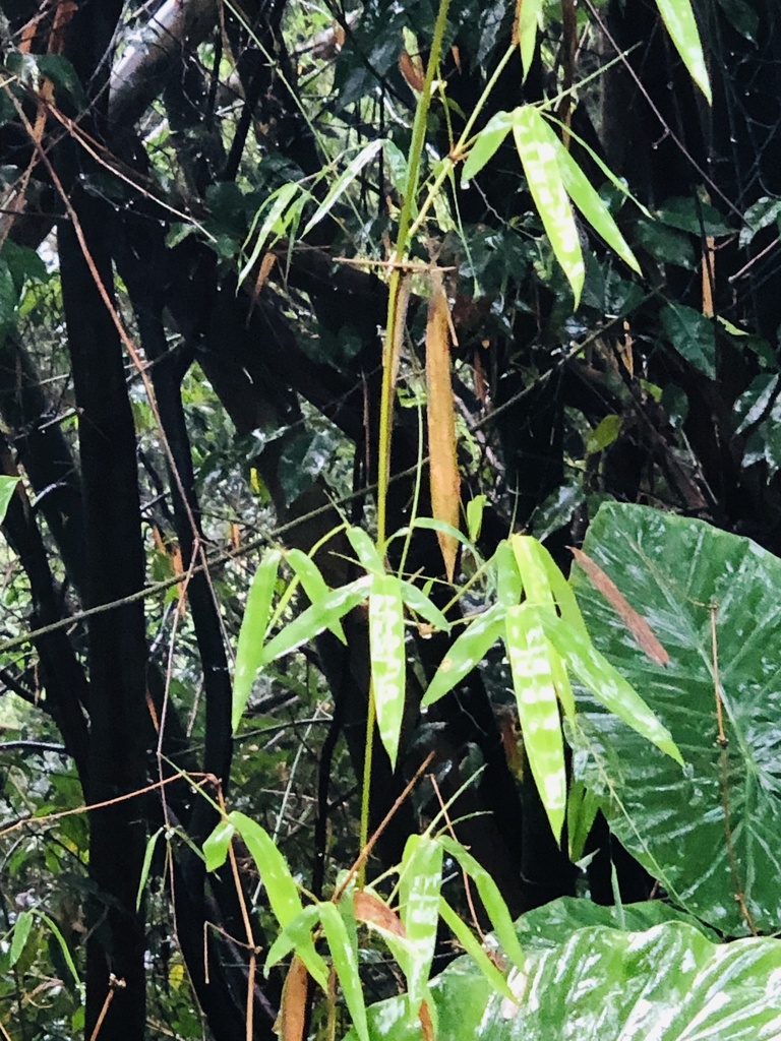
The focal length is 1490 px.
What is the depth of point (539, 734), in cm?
91.1
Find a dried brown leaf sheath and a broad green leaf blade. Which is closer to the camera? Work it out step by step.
Dried brown leaf sheath: pixel (442, 422), depth ≈ 108.5 cm
Broad green leaf blade: pixel (537, 708), depth ≈ 91.5 cm
Comparison: 91.5 < 108.5
Closer: broad green leaf blade
